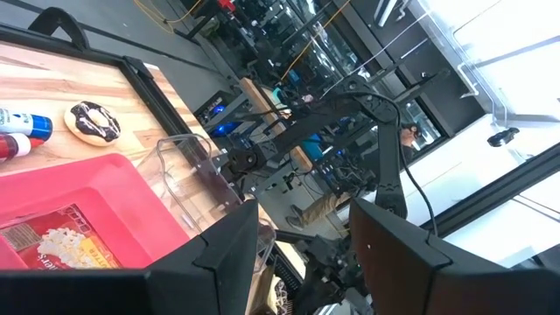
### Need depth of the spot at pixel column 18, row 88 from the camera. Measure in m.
0.413 m.

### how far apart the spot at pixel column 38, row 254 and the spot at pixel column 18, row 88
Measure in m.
0.273 m.

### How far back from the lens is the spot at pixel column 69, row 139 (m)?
0.432 m.

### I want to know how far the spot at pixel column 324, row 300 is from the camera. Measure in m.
0.508 m.

